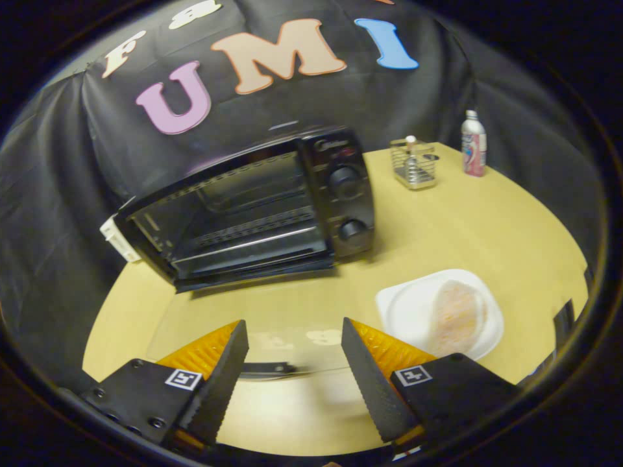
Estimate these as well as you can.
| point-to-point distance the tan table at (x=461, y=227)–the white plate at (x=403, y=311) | 8.4 inches |
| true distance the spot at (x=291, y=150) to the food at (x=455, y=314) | 10.4 inches |
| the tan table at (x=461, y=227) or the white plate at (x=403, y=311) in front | the white plate |
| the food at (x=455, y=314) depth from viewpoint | 7.1 inches |
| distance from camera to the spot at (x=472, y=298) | 7.5 inches |
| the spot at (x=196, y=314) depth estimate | 10.6 inches |
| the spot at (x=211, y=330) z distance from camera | 9.5 inches |
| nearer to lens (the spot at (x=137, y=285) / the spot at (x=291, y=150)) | the spot at (x=291, y=150) |
